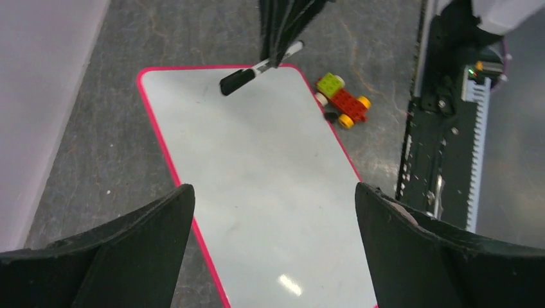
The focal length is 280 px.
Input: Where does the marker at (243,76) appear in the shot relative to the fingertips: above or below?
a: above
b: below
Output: a: above
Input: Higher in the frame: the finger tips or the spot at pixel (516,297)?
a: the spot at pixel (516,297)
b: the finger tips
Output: b: the finger tips
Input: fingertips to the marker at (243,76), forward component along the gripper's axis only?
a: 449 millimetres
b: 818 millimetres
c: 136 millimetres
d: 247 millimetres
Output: c: 136 millimetres
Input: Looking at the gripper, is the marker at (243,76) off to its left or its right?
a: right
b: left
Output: b: left
